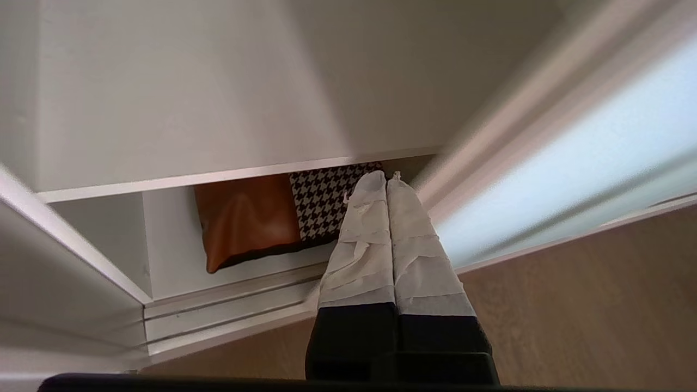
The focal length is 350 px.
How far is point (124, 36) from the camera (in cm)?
34.2
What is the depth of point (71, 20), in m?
0.33
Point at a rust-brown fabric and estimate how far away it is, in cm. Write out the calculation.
Pixel: (248, 215)
Endpoints: (202, 229), (296, 214)
Span in the image = √((296 − 202)² + (229 − 214)²) = 95 px
Actual span ≈ 18.6 cm
Distance = focal length × actual span ÷ span in the image = 350 × 18.6 ÷ 95 = 68.5 cm
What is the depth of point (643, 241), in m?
1.25
